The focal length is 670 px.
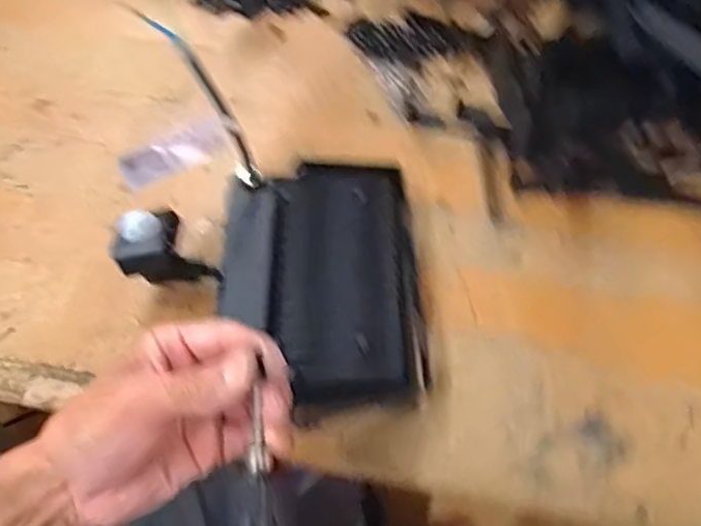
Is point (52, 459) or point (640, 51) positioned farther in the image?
point (640, 51)

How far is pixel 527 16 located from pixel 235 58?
263 mm

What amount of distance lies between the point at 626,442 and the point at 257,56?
444 mm

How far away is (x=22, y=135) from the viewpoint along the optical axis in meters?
0.554

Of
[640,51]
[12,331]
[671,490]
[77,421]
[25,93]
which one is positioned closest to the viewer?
[77,421]

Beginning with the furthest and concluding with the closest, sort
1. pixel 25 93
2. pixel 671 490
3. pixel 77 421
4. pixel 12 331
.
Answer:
pixel 25 93, pixel 12 331, pixel 671 490, pixel 77 421

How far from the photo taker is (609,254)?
47.3cm

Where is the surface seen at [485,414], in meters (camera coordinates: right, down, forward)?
(0.081, 0.092, 0.404)

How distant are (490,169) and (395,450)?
23.0 centimetres

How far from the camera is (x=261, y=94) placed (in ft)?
1.939

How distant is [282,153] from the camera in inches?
21.42

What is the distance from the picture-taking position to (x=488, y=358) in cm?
42.0

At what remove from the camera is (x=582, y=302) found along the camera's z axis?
17.59 inches

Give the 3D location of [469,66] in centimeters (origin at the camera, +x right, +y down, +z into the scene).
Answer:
(10.2, -16.8, 57.2)

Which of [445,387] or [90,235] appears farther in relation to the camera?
[90,235]

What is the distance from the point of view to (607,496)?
0.384 meters

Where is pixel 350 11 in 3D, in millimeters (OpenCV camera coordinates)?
(0, -239, 635)

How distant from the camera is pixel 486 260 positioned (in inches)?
18.34

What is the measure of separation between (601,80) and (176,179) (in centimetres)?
34.6

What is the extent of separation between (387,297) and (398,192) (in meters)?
0.088

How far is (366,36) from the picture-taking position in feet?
2.014

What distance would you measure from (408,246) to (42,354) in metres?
0.253

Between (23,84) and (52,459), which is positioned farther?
(23,84)
